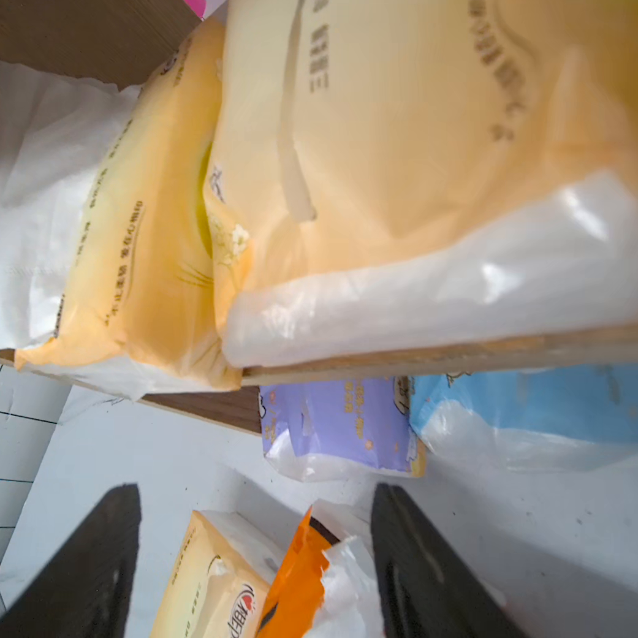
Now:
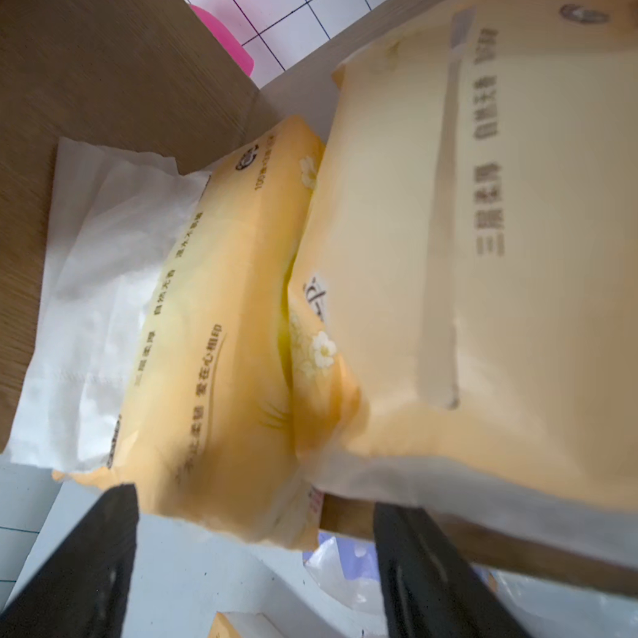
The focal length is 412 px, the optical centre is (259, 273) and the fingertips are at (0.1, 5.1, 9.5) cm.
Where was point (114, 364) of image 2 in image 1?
[58, 256]
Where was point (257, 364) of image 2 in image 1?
[175, 231]
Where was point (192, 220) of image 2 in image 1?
[124, 128]
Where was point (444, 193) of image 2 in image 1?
[292, 55]
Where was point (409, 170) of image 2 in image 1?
[272, 44]
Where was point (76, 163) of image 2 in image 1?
[13, 83]
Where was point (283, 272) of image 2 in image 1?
[200, 157]
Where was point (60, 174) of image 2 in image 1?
out of view
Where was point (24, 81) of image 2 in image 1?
out of view
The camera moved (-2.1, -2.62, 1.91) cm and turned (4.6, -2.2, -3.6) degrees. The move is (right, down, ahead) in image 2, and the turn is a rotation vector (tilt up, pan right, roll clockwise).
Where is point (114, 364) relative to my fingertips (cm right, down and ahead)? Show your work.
In image 1: (58, 256)
Lens distortion: small, but non-square pixels can throw off triangulation
Estimated depth: about 13.7 cm
Right of the camera: about -4.8 cm
Down from the camera: about 2.8 cm
Offset = (right, down, depth) - fingertips = (-4.8, 2.8, 13.7) - (0.1, 5.1, 9.5) = (-4.9, -2.3, 4.2) cm
If I closed now, would that point be between the fingertips? no
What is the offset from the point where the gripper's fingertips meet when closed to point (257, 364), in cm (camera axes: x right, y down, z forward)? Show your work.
In image 1: (175, 231)
Lens distortion: small
Without the rotation = (175, 231) rotated by (-4.6, 2.2, 3.6) degrees = (193, 260)
Disparity in y = 260 - 364 = -104 px
Pixels from centre = 260 - 273 = -13 px
Depth = (focal length * move down - pixels from centre * move ahead) / disparity = (412 * (-2.62) - (-13) * 1.91) / (-104) = (-1079.44 - (-24.83)) / (-104) = -1054.61 / (-104) = 10.1 cm
Right of the camera: about 0.0 cm
Down from the camera: about 2.1 cm
Offset = (right, down, depth) - fingertips = (0.0, 2.1, 10.1) - (0.1, 5.1, 9.5) = (-0.1, -3.0, 0.6) cm
If I closed now, would that point be between the fingertips? no
